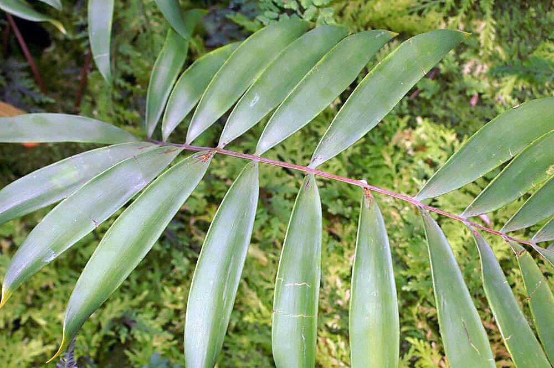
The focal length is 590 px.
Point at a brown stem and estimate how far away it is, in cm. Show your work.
Pixel: (344, 180)
Edges: (148, 139), (533, 244)
Size in the image = sqrt((533 - 148)^2 + (244 - 139)^2) = 399 px
Real size: about 23.7 cm
Distance = focal length * real size / size in the image = 590 * 23.7 / 399 = 35.0 cm
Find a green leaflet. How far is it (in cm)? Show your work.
Pixel: (130, 240)
Edges: (50, 359), (200, 152)
Size in the image = sqrt((200 - 50)^2 + (359 - 152)^2) = 256 px
Real size: about 14.6 cm
Distance = focal length * real size / size in the image = 590 * 14.6 / 256 = 33.6 cm
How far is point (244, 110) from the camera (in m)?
0.37
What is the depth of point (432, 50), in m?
0.35
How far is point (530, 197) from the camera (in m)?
0.34
